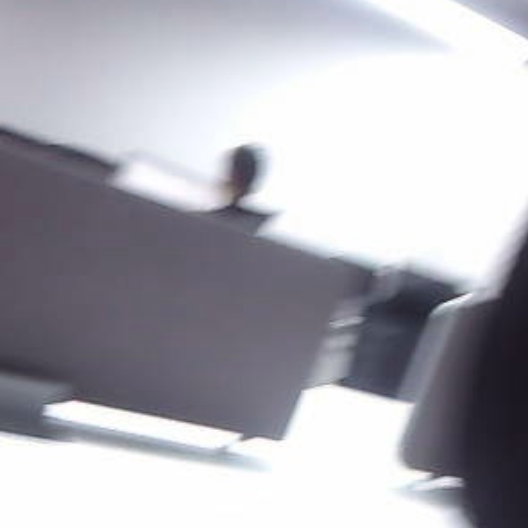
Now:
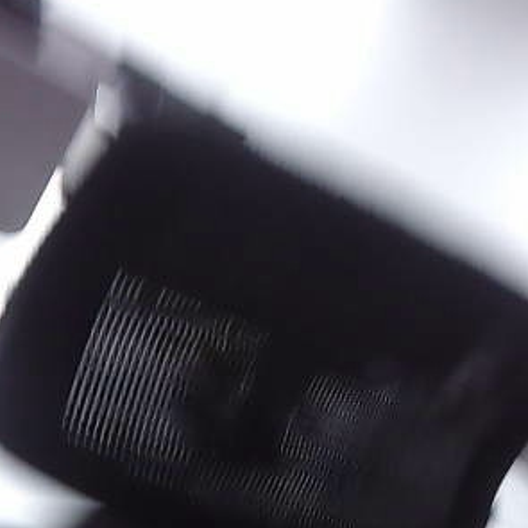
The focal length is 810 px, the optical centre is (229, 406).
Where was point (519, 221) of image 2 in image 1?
out of view
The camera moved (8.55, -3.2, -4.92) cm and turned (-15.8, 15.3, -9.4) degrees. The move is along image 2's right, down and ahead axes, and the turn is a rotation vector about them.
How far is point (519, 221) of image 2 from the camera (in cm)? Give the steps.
In image 1: out of view, so can't triangulate
Estimated depth ≈ 241.7 cm
